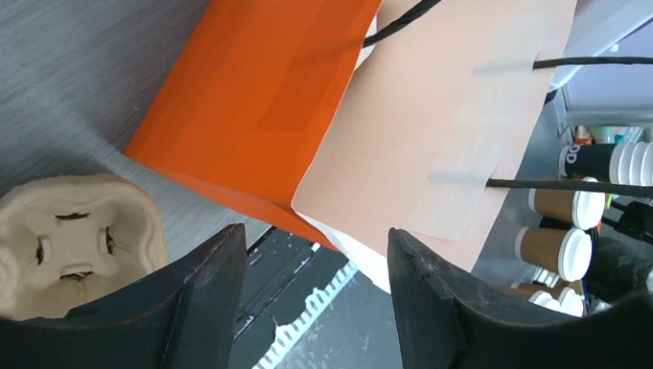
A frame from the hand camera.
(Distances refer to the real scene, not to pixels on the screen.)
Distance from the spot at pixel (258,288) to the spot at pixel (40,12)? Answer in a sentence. The spot at pixel (40,12) and the spot at pixel (258,288) sit about 0.308 m from each other.
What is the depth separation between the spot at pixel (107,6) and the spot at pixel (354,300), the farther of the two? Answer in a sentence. The camera's distance to the spot at pixel (354,300) is greater than its distance to the spot at pixel (107,6) by 0.206 m.
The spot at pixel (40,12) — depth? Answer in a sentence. The z-distance from the camera to the spot at pixel (40,12) is 0.297 m.
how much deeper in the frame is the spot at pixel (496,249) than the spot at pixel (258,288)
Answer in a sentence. The depth gap between the spot at pixel (258,288) and the farther spot at pixel (496,249) is 0.282 m.
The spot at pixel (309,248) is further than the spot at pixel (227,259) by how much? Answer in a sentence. Subtracting the depth of the spot at pixel (227,259) from that of the spot at pixel (309,248) gives 0.357 m.
